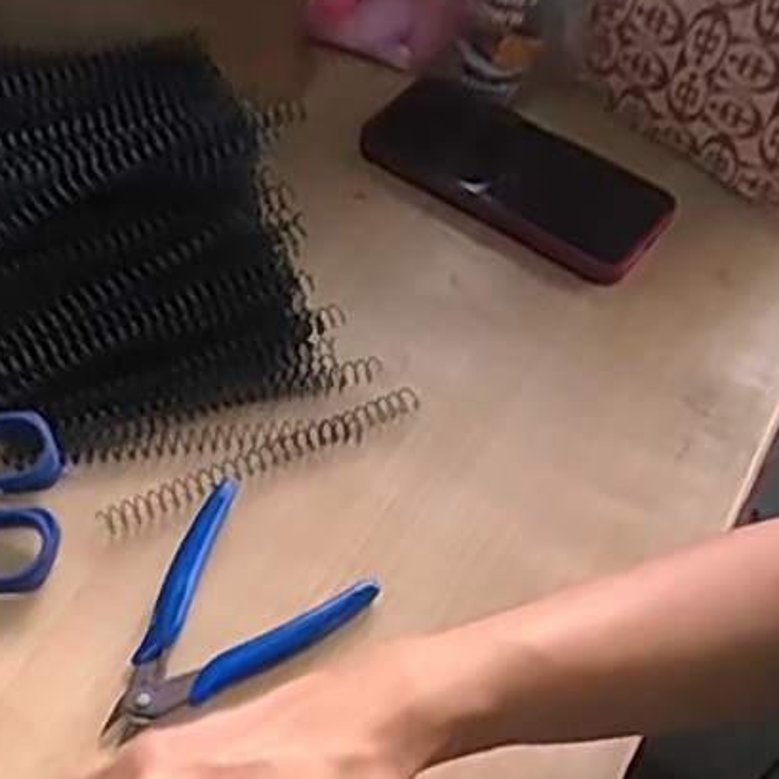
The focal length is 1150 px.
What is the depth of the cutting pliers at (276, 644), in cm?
46.6
